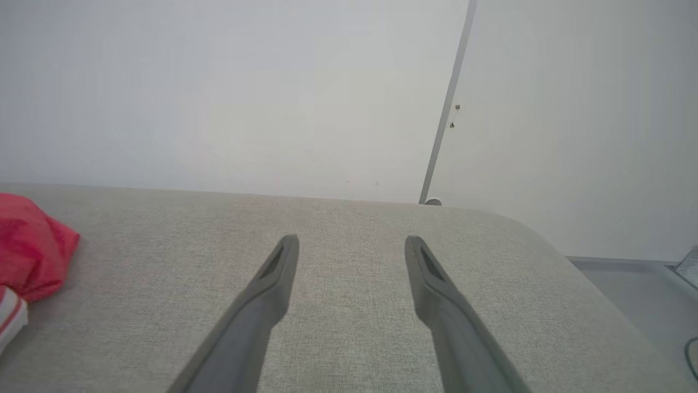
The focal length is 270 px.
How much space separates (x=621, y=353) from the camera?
209 mm

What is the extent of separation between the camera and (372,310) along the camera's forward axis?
0.713 ft

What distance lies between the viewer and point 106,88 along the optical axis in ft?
1.448

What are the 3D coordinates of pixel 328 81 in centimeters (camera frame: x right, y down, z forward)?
(-3.3, -19.6, 45.9)

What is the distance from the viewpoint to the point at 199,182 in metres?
0.539

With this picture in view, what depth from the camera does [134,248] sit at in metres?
0.248

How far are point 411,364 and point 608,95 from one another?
71.2 centimetres

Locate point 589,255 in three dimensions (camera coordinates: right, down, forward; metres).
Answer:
(0.734, 0.181, 0.797)

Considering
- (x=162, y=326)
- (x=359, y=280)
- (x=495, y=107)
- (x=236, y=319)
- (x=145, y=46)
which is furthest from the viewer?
(x=495, y=107)

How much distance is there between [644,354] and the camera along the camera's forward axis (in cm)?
21.1

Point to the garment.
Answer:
(33, 246)

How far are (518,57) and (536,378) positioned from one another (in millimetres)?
542

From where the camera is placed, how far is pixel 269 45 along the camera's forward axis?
0.427 meters

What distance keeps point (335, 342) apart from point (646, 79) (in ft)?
2.666

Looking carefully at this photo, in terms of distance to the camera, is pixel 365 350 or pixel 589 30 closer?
pixel 365 350

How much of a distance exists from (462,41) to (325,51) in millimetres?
230

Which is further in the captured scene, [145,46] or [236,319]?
[145,46]

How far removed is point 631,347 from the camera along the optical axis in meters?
0.216
